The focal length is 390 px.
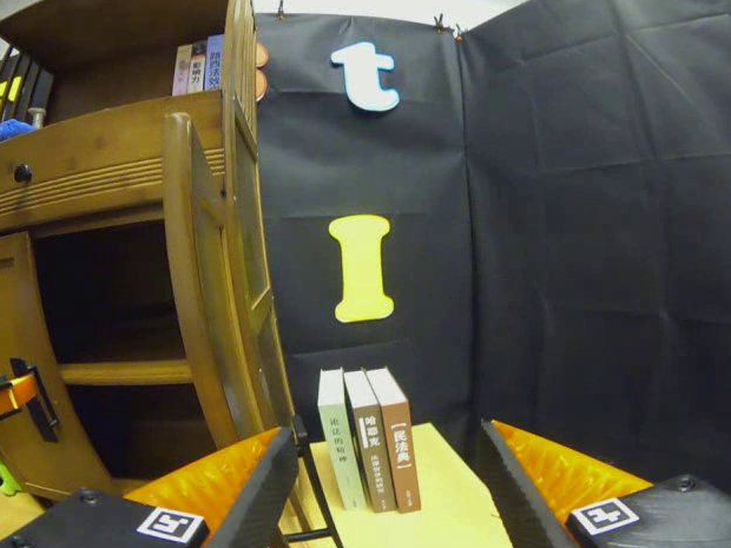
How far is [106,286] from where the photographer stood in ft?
2.422

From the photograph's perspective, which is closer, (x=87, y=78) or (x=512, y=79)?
(x=87, y=78)

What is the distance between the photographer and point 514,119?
932 millimetres

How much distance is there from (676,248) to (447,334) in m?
0.736

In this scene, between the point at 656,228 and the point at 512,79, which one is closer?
the point at 656,228

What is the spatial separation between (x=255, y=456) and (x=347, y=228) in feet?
3.045

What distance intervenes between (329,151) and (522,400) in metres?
0.992

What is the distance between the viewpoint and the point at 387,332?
1.086m

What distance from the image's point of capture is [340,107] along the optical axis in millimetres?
994

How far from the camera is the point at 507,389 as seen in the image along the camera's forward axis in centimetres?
105.2

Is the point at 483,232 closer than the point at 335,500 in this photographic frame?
No

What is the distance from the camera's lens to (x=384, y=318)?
3.543 ft

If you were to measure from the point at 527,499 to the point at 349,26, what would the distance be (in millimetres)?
1361

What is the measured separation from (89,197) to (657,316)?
1.001 metres

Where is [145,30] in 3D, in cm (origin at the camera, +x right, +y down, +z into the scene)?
(-51.2, -62.1, 57.5)

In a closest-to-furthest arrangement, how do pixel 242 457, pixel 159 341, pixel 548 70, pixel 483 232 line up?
pixel 242 457, pixel 159 341, pixel 548 70, pixel 483 232

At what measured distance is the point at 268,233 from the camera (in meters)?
0.956

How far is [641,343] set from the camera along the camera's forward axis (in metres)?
0.650

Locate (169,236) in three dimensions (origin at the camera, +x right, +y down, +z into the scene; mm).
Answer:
(-76, -16, 132)

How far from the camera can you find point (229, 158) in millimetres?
398

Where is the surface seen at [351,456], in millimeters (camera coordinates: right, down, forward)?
(-24, 340, 552)

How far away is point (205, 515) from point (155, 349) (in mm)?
559

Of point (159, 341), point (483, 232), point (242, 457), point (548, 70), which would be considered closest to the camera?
point (242, 457)
